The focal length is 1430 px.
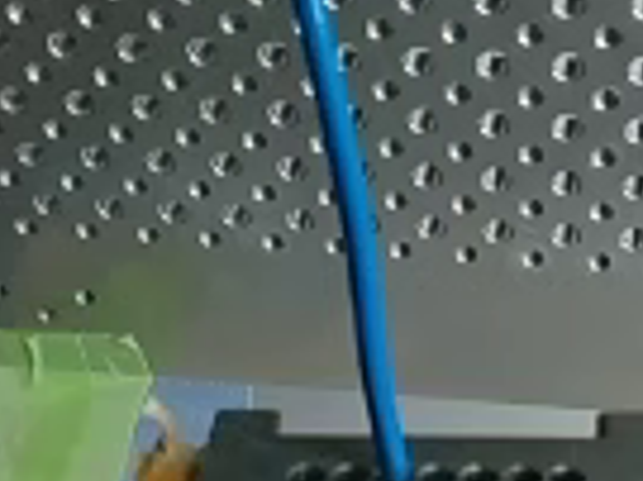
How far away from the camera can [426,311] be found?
45.0 cm

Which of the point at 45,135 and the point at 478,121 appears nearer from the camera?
the point at 478,121

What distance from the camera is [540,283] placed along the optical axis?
0.431 meters

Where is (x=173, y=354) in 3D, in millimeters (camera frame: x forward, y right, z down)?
(489, -50, 39)

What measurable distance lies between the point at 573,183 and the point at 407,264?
6.0 cm

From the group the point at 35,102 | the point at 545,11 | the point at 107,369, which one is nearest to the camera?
the point at 545,11

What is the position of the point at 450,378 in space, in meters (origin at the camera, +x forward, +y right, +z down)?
(0.469, 0.042, 0.046)

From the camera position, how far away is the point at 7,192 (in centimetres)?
45.1

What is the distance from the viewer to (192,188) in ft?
1.427

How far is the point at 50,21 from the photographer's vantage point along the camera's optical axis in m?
0.401

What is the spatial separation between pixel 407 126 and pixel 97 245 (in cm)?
11.6

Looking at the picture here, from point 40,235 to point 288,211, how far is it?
84mm

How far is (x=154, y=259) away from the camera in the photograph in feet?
1.502

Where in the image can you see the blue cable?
(326, 40)

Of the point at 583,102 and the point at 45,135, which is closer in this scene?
the point at 583,102

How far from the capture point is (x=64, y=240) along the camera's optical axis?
460 millimetres

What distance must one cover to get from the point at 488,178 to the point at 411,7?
6.0 centimetres

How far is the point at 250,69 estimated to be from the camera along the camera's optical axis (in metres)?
0.398
